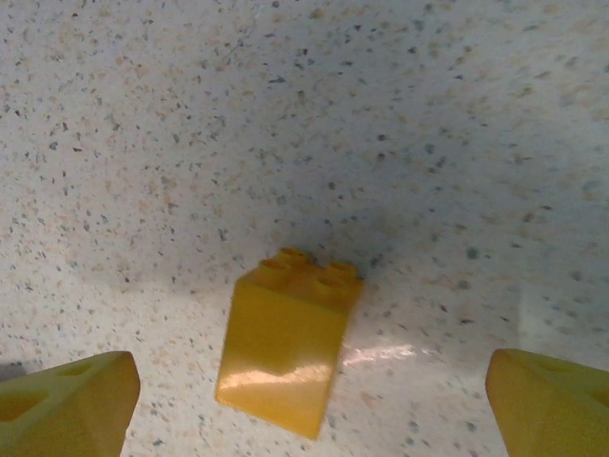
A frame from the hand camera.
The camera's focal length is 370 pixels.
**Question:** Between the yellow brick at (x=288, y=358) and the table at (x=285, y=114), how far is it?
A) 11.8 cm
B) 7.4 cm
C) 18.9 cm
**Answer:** B) 7.4 cm

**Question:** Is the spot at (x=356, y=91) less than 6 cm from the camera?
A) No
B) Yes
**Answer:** A) No

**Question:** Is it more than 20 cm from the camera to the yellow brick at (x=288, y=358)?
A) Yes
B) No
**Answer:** B) No

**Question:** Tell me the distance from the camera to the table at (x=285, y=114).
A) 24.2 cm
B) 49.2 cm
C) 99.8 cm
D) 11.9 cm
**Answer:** D) 11.9 cm

